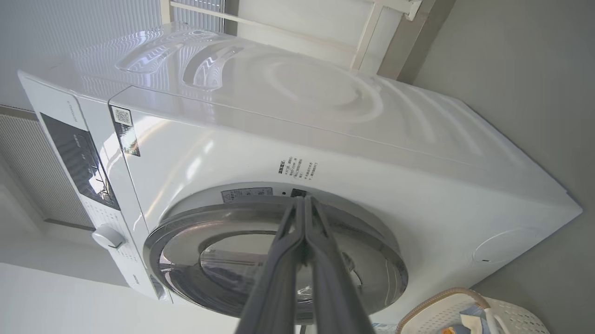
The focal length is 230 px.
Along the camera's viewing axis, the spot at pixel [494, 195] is 27 cm out.
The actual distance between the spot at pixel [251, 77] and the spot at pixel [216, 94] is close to 8 cm.
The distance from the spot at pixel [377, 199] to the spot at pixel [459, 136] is 18 cm.
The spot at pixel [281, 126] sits 26 cm from the camera.
